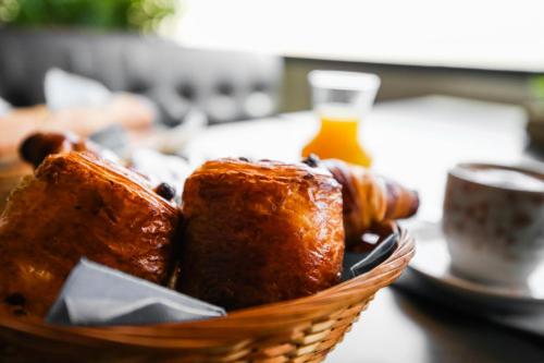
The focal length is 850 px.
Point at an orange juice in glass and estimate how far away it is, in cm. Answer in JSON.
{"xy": [341, 113], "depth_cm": 85.3}
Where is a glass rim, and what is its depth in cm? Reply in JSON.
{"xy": [344, 80], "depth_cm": 86.8}
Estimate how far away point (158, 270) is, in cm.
49.7
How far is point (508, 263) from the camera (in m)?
0.60
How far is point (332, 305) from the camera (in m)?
0.46
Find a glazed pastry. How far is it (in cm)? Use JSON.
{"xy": [260, 231], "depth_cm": 49.5}
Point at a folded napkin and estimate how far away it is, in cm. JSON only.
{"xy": [122, 300], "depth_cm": 44.7}
